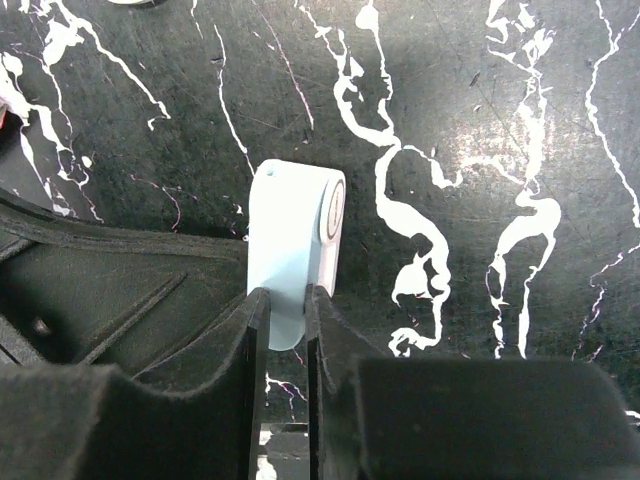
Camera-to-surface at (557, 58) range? Approximately 5.4 in.
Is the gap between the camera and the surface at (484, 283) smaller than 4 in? No.
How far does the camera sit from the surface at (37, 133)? Approximately 6.8 in.
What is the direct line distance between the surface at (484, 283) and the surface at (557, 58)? Approximately 3.2 in.
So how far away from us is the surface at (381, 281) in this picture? Approximately 7.0 in.
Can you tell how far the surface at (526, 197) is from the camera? Approximately 6.1 in.
